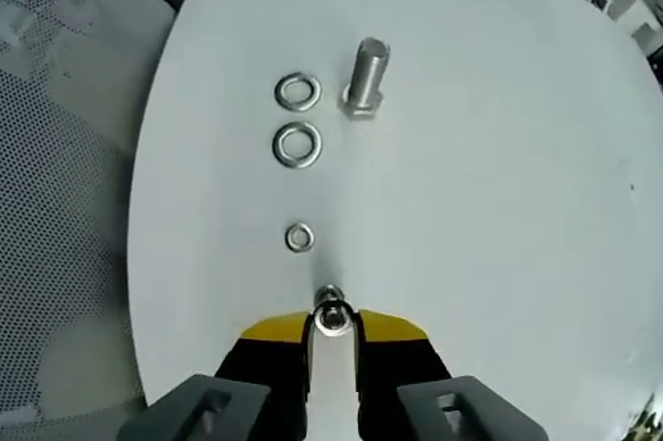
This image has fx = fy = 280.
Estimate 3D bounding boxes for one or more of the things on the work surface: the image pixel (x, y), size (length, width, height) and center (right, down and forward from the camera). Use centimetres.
- large silver bolt: [362, 97]; [2.6, 2.1, 6.7]; [2.4, -8.8, 16.9] cm

